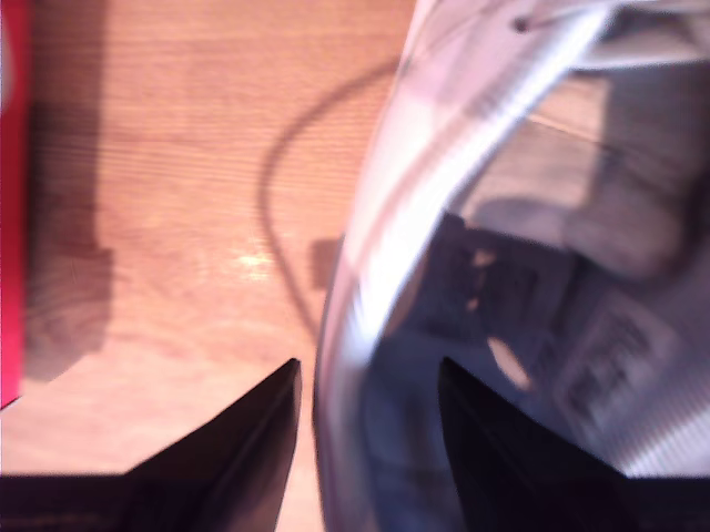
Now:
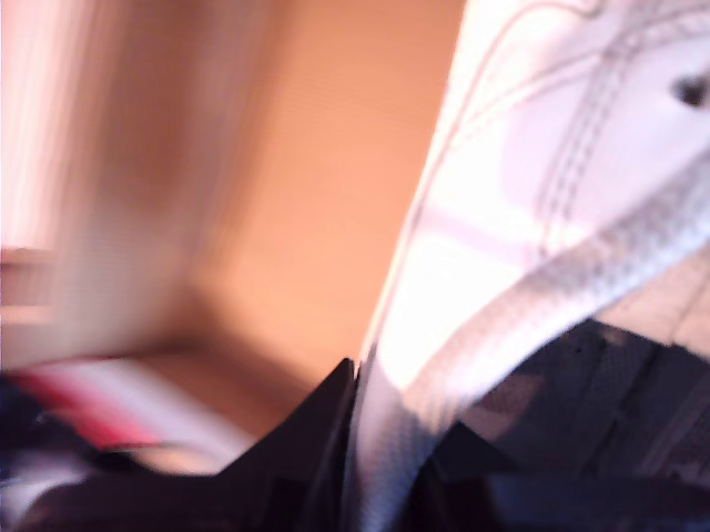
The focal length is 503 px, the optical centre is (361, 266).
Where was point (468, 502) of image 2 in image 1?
on the gripper
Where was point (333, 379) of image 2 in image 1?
on the gripper
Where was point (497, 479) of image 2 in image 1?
on the gripper
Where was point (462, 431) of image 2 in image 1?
on the gripper
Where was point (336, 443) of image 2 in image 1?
on the gripper
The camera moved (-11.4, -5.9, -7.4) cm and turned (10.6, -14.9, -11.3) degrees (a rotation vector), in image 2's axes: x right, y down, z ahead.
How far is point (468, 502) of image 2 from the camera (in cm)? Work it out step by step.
Match in image 1: it moves with the camera, so can't triangulate
Depth by eye ≈ 6.3 cm
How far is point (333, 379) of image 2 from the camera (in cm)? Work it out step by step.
Match in image 1: it moves with the camera, so can't triangulate
Depth by eye ≈ 11.6 cm
